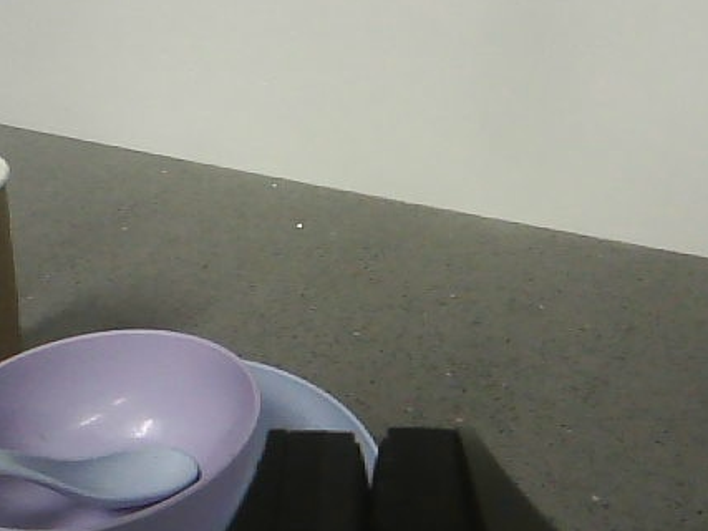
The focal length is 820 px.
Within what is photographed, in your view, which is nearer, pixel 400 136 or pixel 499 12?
pixel 499 12

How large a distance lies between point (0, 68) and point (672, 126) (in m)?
0.672

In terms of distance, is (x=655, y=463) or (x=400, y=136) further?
(x=400, y=136)

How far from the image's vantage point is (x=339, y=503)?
0.093 metres

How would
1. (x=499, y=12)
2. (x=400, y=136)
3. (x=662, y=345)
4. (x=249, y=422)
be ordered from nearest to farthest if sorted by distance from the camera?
(x=249, y=422) → (x=662, y=345) → (x=499, y=12) → (x=400, y=136)

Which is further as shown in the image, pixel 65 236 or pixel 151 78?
pixel 151 78

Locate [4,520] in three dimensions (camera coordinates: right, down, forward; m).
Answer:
(-0.144, 0.105, 0.342)

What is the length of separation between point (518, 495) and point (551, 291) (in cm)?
49.1

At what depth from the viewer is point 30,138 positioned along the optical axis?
85.7 centimetres

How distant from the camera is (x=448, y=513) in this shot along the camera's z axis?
0.309ft

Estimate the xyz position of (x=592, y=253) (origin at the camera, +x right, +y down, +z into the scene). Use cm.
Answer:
(18.4, -0.9, 62.8)

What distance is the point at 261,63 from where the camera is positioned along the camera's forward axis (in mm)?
730

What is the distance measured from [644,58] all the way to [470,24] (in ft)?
0.433

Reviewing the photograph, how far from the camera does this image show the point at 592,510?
379 millimetres

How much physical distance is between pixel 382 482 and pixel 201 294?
474mm

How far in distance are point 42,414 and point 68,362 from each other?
26 mm

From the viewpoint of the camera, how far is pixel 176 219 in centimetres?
67.6

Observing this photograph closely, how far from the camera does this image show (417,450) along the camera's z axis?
4.22 inches

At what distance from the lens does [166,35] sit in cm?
76.3

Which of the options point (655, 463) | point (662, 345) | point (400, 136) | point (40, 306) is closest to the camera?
point (655, 463)

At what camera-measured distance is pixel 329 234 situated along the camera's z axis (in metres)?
0.653

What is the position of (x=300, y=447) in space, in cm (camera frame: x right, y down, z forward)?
(-0.7, 2.3, 10.5)

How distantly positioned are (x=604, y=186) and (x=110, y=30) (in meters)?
0.481
